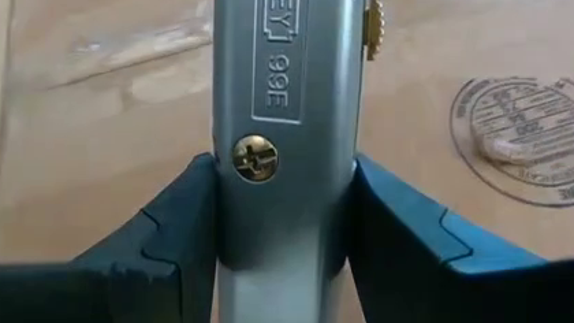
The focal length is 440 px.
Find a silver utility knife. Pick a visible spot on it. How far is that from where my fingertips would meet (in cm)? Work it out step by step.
Where the fingertips would meet: pixel (286, 177), depth ≈ 10.9 cm
Silver utility knife: pixel (291, 15), depth ≈ 8.3 cm
Forward = object depth - fingertip depth = 8.3 - 10.9 = -2.6 cm
Right of the fingertips ≈ -0.1 cm
Down from the fingertips ≈ -3.5 cm
Straight-line distance = √(forward² + right² + down²) = √((-2.6)² + (-0.1)² + (-3.5)²) = 4.4 cm
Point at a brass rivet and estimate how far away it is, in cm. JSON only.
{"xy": [256, 153], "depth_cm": 8.8}
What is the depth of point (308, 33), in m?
0.083
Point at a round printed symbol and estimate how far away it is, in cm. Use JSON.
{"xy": [537, 115], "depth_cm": 32.9}
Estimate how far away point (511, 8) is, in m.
0.393
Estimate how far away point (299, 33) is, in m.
0.083
